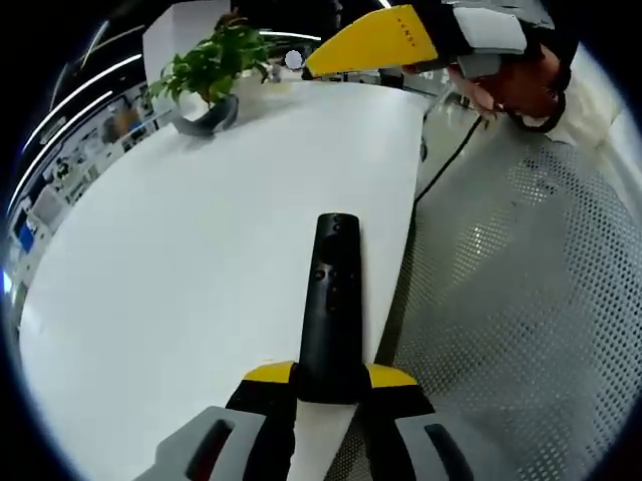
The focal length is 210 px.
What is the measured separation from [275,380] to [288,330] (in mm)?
57

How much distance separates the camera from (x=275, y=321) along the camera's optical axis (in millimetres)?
141

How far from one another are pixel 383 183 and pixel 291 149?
0.160m

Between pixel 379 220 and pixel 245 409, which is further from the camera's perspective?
pixel 379 220

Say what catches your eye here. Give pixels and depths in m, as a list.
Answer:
- black remote control (332, 301): 0.127 m

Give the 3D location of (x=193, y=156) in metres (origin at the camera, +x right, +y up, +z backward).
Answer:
(-0.272, 0.196, -0.317)

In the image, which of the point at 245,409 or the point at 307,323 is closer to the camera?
the point at 245,409

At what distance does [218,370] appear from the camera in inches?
4.55

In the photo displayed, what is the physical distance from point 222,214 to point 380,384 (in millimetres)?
216

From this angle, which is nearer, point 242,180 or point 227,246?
point 227,246

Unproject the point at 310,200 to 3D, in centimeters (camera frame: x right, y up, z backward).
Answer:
(-2.3, 5.9, -21.9)

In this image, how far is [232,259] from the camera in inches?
6.79

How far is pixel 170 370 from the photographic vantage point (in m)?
0.109

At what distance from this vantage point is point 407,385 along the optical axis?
0.244 feet

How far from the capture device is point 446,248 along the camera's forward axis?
16.1cm

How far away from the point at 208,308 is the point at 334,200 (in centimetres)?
16.0

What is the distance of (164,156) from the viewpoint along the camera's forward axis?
34.8cm

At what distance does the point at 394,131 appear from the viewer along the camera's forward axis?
368 millimetres
